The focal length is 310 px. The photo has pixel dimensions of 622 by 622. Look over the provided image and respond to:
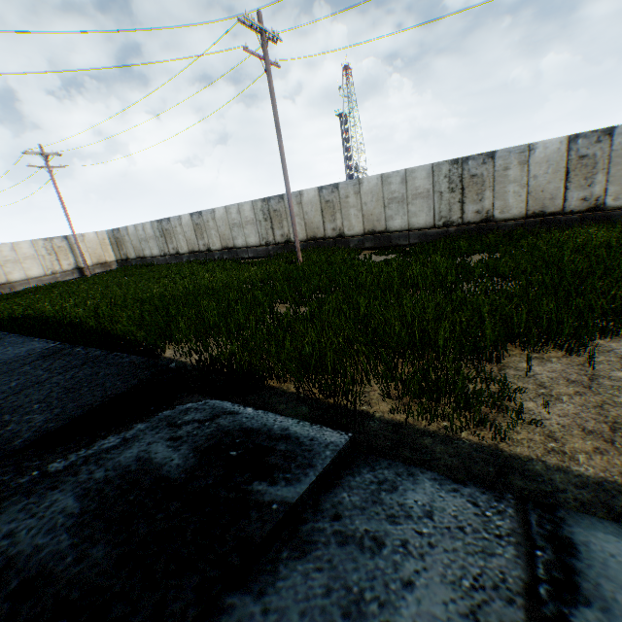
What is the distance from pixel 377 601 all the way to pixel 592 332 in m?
4.92

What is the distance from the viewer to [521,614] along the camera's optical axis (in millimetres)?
1683

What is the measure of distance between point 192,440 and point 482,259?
35.1ft

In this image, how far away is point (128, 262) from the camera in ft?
96.1

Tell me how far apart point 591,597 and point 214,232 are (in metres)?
23.7

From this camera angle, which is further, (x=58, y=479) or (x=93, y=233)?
(x=93, y=233)

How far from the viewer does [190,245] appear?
959 inches

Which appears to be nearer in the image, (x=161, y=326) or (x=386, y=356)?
(x=386, y=356)

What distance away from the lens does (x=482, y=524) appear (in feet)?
7.72

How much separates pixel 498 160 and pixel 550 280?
870cm

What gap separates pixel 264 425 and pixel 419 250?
11625 millimetres

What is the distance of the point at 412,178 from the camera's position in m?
15.0

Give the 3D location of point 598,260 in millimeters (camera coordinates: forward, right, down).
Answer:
(7750, 7157, -1247)

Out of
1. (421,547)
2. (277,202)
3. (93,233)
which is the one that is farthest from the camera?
(93,233)

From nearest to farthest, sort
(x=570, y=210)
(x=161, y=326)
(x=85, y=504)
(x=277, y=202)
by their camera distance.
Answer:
1. (x=85, y=504)
2. (x=161, y=326)
3. (x=570, y=210)
4. (x=277, y=202)

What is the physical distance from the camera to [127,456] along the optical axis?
320cm

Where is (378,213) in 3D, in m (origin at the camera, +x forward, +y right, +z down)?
(16.36, 3.55, -5.14)

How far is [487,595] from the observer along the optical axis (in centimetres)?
179

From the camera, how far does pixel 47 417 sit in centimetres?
387

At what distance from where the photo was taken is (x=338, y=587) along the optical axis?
1835 mm

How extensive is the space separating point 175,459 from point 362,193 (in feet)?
52.2

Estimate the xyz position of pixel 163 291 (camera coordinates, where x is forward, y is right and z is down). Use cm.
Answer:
(1309, -620, -84)

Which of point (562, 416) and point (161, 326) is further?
point (161, 326)
